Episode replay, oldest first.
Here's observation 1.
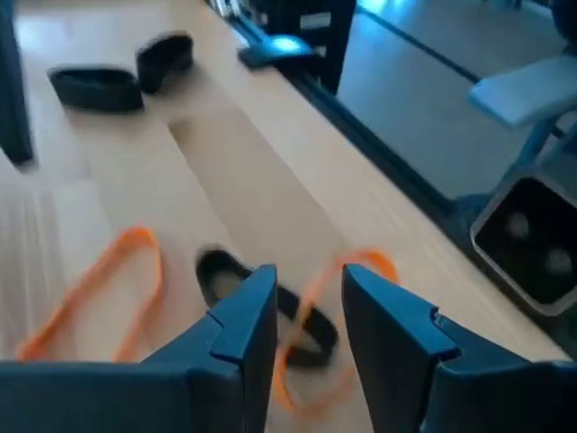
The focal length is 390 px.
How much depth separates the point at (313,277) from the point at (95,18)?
16cm
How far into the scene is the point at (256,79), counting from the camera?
27cm
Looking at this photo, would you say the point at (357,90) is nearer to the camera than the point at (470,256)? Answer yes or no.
no
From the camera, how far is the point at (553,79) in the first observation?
65cm
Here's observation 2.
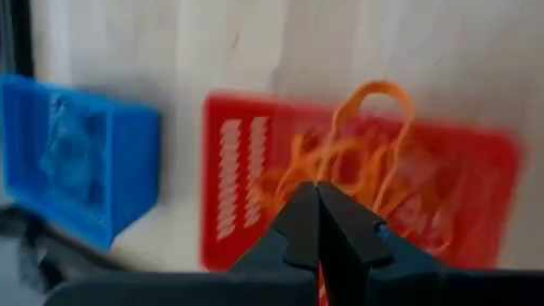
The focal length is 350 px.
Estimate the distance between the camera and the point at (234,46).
25cm
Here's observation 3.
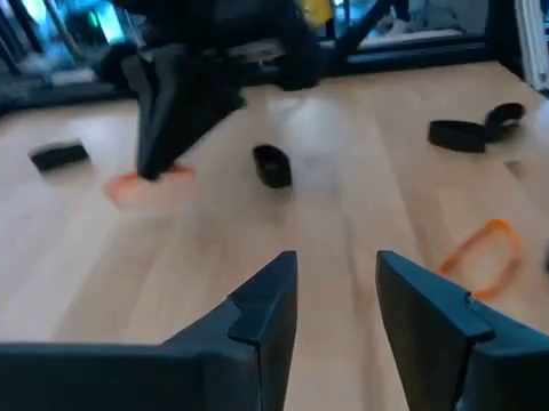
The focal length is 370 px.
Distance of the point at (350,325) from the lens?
21cm
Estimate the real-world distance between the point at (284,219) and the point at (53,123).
42cm
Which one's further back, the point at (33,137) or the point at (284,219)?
the point at (33,137)
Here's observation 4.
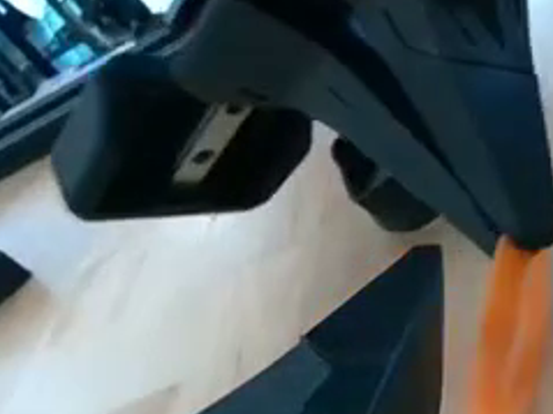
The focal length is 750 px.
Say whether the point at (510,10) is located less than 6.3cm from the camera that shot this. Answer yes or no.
no
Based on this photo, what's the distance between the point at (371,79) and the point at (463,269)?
9cm
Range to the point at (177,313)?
30cm
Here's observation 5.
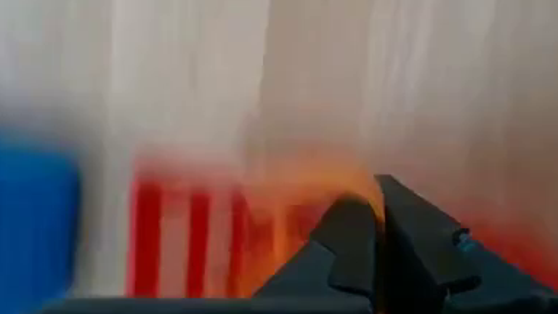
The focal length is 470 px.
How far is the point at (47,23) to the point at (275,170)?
16cm
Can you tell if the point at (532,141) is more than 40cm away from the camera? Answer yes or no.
no
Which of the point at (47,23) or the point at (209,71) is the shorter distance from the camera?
the point at (209,71)
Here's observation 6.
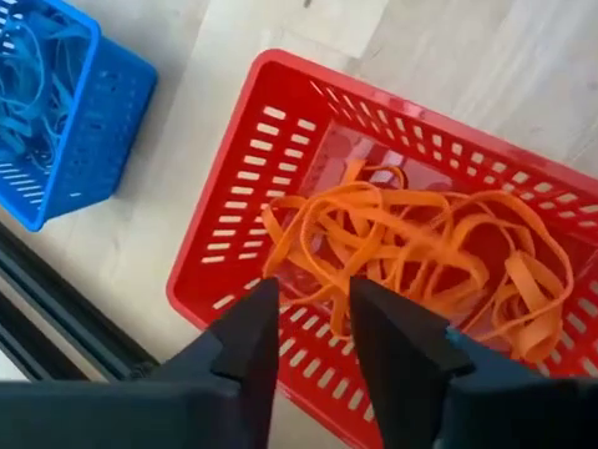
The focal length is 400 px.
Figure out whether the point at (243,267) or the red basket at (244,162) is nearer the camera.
the red basket at (244,162)
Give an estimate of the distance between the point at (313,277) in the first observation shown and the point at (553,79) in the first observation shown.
69cm
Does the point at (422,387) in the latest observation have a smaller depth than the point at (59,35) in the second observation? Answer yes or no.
yes
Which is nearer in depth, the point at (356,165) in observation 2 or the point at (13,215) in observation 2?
the point at (356,165) in observation 2
